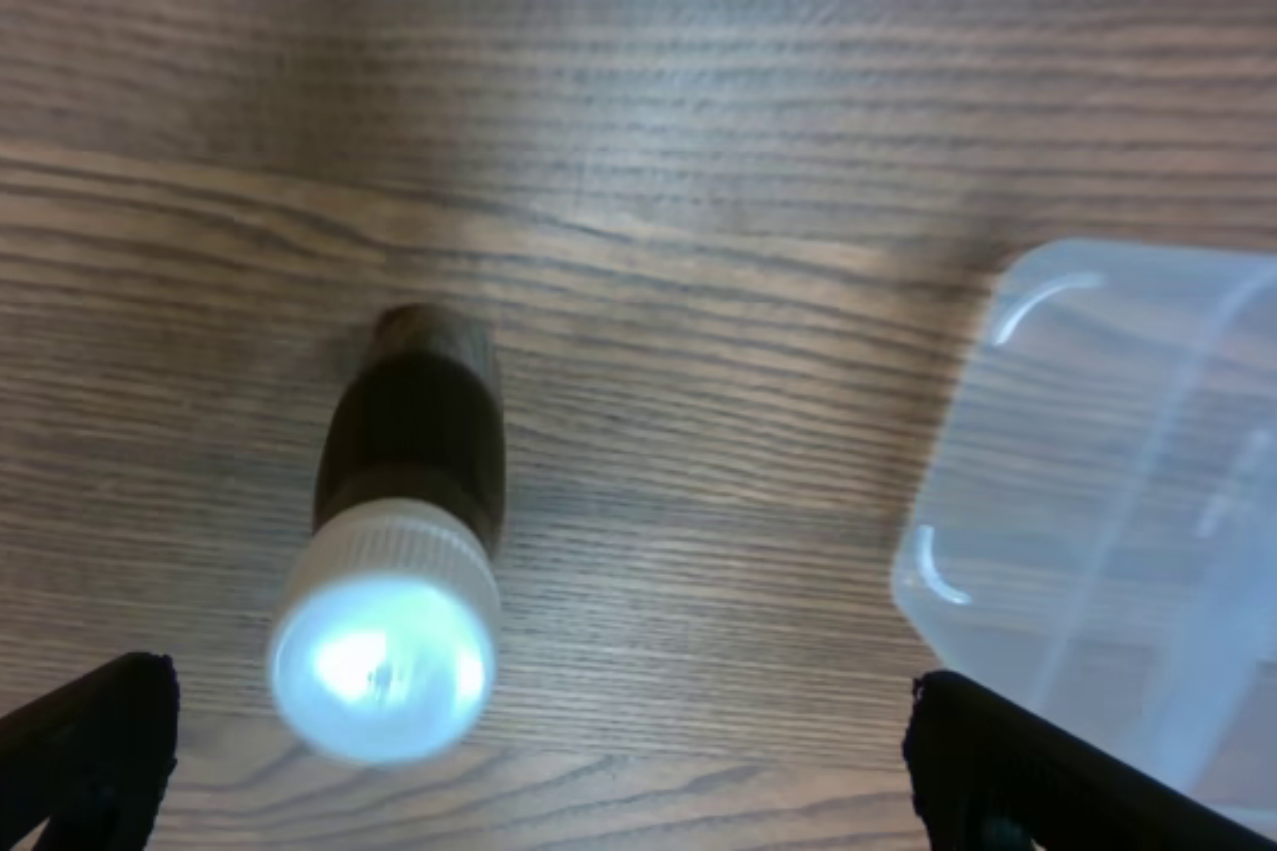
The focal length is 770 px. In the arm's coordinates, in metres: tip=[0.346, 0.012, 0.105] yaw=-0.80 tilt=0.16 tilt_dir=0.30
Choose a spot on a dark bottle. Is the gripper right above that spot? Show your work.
Dark bottle: pixel (381, 651)
Going straight down, the gripper lands at: (506, 422)
Offset right in the image ≈ -0.018 m
Offset up in the image ≈ 0.005 m (as if seen from straight overhead; perspective puts the point's pixel below the landing spot)
Image right, in the arm's axes = (cos(yaw), sin(yaw)) = (cos(-0.80), sin(-0.80)) = (0.697, -0.717)
Image up, in the arm's axes = (-sin(yaw), cos(yaw)) = (0.717, 0.697)
Move = offset right × image right + offset up × image up = -0.018 × (0.697, -0.717) + 0.005 × (0.717, 0.697) = (-0.009, 0.016) m
Goal = tip + move = (0.346, 0.012) + (-0.009, 0.016) = (0.337, 0.028) m
Distance to move = √((-0.009)² + 0.016²) = 0.018 m
Lined up (within 0.02 m)? 0.018 < 0.02, so yes
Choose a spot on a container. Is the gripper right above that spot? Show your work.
Container: pixel (1096, 559)
Going straight down, the gripper lands at: (506, 422)
Offset right in the image ≈ 0.177 m
Offset up in the image ≈ -0.047 m
Image right, in the arm's axes = (cos(yaw), sin(yaw)) = (cos(-0.80), sin(-0.80)) = (0.697, -0.717)
Image up, in the arm's axes = (-sin(yaw), cos(yaw)) = (0.717, 0.697)
Move = offset right × image right + offset up × image up = 0.177 × (0.697, -0.717) + (-0.047) × (0.717, 0.697) = (0.090, -0.160) m
Goal = tip + move = (0.346, 0.012) + (0.090, -0.160) = (0.436, -0.148) m
Distance to move = √(0.090² + (-0.160)²) = 0.184 m
Lined up (within 0.02 m)? 0.184 ≥ 0.02, so no
